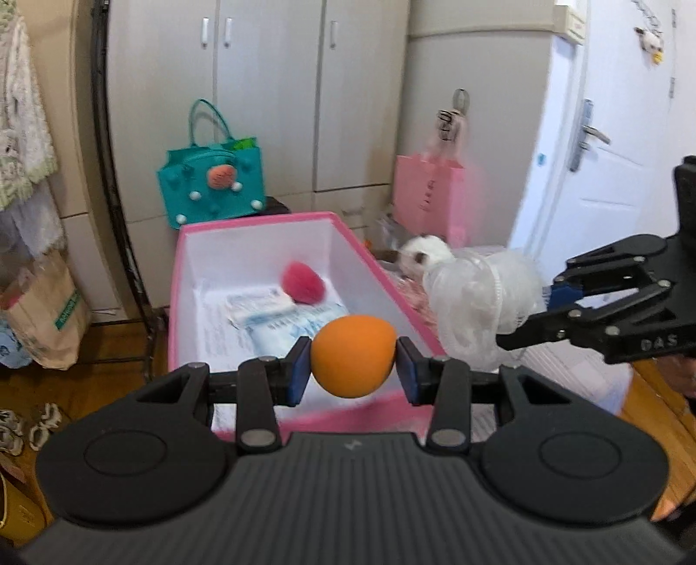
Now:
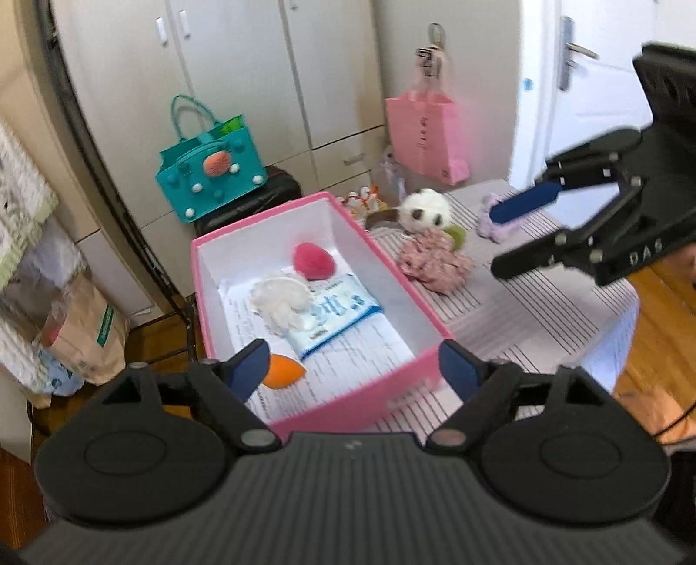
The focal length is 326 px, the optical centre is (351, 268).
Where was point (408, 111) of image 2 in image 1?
[418, 171]
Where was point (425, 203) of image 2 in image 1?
[429, 248]
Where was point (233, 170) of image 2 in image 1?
[235, 187]
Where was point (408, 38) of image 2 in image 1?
[432, 100]
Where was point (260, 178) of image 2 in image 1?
[259, 204]
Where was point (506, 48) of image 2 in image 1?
[526, 121]
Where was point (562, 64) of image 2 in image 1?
[576, 145]
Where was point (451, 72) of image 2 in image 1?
[468, 139]
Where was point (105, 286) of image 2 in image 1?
[78, 272]
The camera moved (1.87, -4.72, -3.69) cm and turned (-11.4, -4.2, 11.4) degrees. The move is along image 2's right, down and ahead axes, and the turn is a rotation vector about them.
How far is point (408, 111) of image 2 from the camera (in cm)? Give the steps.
Match in image 1: (418, 171)
Lens distortion: too large to triangulate
Depth by eye ≈ 97.5 cm
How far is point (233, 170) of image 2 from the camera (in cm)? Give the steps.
Match in image 1: (235, 187)
Lens distortion: too large to triangulate
Depth by eye ≈ 86.1 cm
